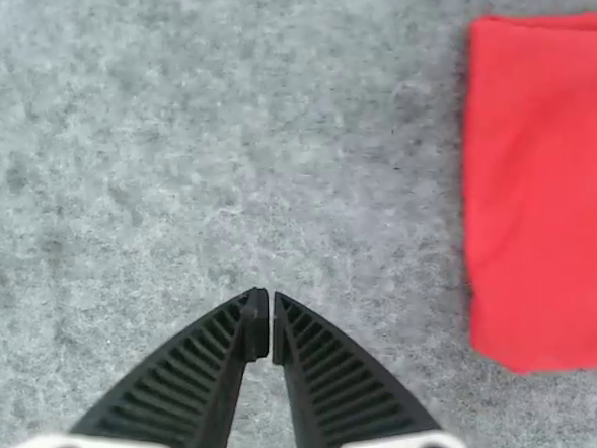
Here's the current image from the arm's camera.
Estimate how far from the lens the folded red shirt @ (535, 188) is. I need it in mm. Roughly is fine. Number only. 185
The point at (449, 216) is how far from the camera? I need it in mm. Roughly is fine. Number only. 213
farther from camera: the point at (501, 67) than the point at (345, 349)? yep
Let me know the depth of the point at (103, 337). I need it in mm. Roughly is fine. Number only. 221
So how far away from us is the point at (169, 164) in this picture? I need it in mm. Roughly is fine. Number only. 209
